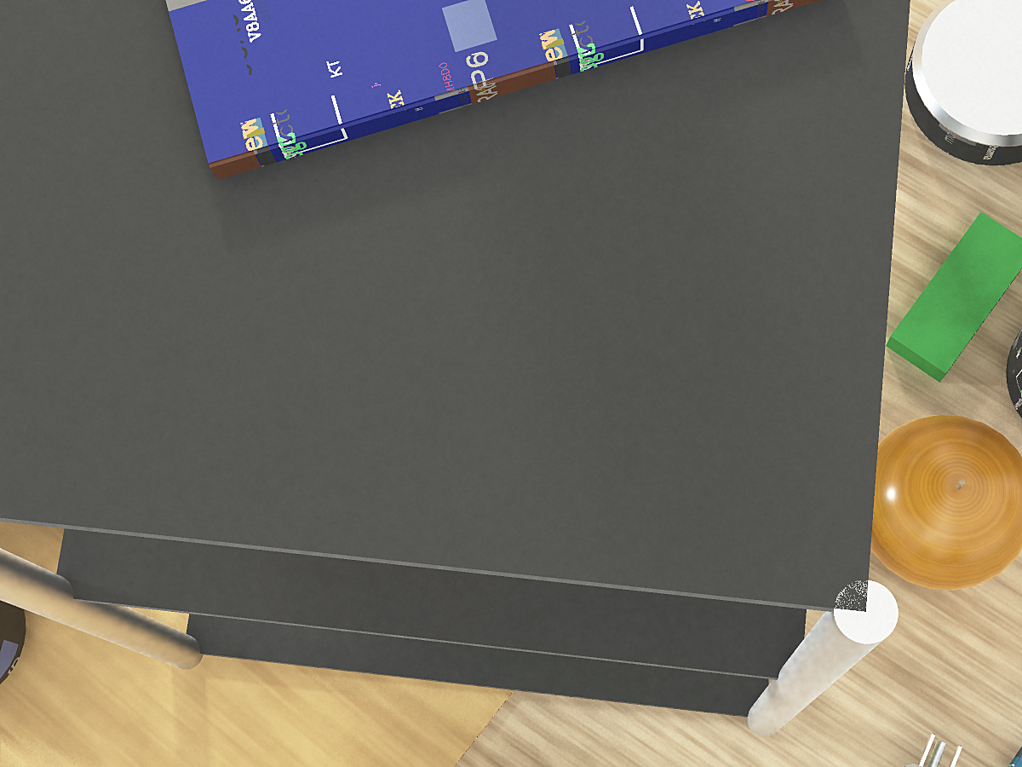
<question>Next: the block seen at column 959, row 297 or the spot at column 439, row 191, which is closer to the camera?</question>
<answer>The spot at column 439, row 191.</answer>
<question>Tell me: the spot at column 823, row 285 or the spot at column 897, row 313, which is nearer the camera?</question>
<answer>The spot at column 823, row 285.</answer>
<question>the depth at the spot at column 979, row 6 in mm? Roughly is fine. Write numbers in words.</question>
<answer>Eight hundred eighty-six millimetres.</answer>
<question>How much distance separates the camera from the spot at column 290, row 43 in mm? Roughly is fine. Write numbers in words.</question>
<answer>Four hundred ninety-three millimetres.</answer>
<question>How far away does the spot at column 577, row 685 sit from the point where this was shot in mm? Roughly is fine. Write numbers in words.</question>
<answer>Eight hundred forty-four millimetres.</answer>
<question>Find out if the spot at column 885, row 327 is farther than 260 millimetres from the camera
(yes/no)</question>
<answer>Yes.</answer>
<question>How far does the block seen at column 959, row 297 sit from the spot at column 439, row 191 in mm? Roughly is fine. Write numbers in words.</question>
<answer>Four hundred forty-five millimetres.</answer>
